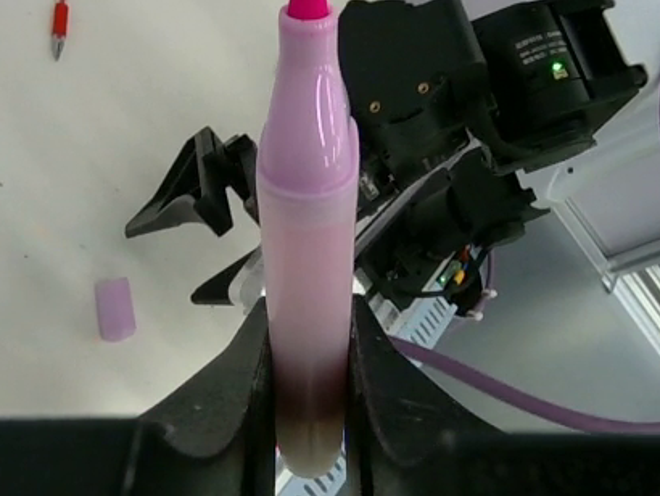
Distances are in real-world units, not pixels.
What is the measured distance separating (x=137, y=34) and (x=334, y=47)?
20.21 inches

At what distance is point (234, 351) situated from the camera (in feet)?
0.35

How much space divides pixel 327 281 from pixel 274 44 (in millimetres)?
587

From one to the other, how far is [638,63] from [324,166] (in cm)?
30.5

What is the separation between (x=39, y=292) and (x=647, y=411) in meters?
0.77

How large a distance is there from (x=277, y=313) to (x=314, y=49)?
0.05 meters

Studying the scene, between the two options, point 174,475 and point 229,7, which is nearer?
point 174,475

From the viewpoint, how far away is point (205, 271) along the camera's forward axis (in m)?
0.51

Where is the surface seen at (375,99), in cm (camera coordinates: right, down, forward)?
(2.0, -6.4, 27.0)

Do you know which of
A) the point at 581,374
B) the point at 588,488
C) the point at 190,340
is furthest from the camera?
the point at 581,374

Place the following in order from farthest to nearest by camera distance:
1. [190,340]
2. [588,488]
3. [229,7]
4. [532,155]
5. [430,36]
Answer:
[229,7] → [190,340] → [532,155] → [430,36] → [588,488]

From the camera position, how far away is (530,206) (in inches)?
21.56

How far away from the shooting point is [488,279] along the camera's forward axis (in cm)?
71.0

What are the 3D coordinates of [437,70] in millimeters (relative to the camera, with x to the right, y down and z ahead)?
(46, -76, 268)

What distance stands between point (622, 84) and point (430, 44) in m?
0.12

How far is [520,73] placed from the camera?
0.33 metres

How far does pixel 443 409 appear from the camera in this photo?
8.4cm

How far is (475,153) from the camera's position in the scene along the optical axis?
0.57 meters

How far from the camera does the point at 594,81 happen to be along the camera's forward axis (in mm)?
324

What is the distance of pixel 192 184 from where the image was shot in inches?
14.55

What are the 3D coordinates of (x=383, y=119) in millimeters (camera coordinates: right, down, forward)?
(23, -55, 270)

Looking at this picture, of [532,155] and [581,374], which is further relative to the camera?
[581,374]
